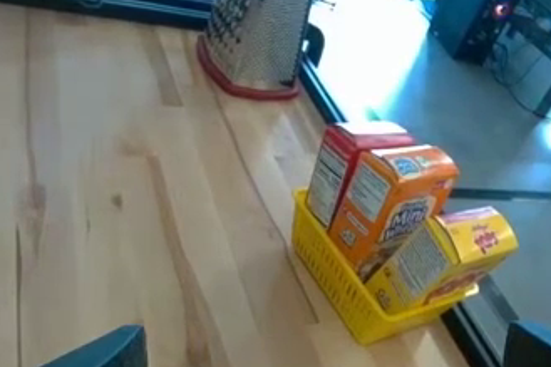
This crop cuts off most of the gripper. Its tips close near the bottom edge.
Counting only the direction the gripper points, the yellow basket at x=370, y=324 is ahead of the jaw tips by 0.30 m.
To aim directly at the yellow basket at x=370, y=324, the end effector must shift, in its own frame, down.
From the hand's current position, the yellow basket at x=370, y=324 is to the right.
